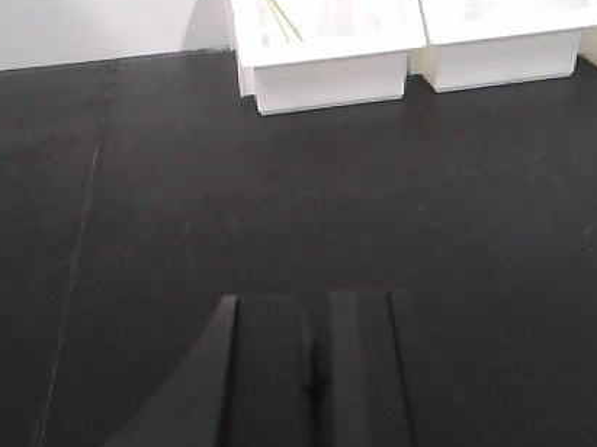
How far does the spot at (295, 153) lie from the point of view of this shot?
The depth is 21.9 inches.

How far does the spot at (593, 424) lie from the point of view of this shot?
The depth is 12.5 inches.

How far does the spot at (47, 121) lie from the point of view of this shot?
The depth is 25.4 inches.

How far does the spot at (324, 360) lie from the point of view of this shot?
The depth is 3.8 inches.

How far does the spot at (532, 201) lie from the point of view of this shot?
The depth is 18.6 inches.

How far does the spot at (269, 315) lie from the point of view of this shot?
The depth is 4.3 inches.

